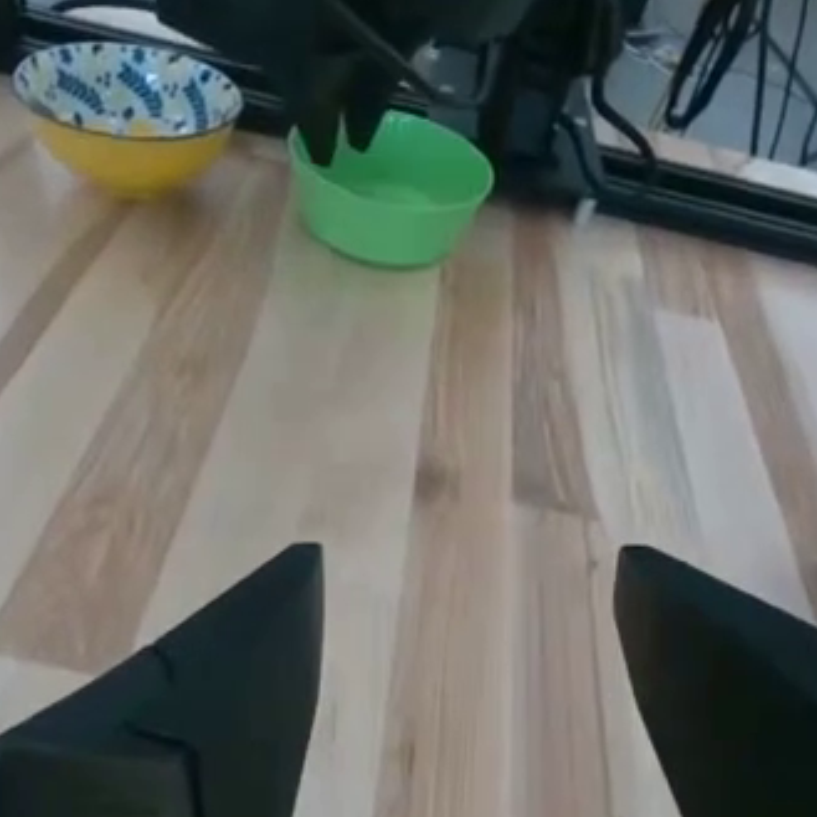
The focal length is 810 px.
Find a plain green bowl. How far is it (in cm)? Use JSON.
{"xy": [376, 204], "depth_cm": 42.6}
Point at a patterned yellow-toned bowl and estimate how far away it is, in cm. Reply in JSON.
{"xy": [132, 105], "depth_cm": 48.4}
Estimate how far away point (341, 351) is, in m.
0.399
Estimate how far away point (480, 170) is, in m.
0.480
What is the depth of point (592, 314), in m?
0.468
